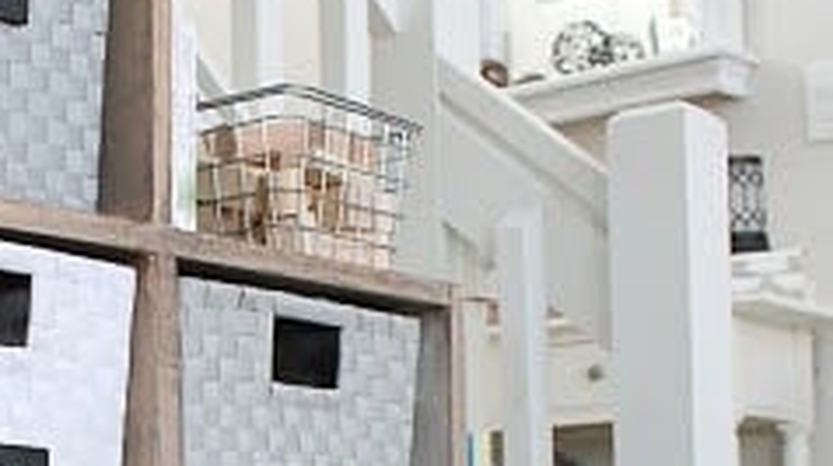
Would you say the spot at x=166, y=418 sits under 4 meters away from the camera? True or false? true
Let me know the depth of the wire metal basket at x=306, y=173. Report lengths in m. 2.47
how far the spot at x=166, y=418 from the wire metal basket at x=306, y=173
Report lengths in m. 0.35
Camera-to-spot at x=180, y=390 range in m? 2.24
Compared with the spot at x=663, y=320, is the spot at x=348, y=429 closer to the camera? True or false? true
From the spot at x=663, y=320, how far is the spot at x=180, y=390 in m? 0.69
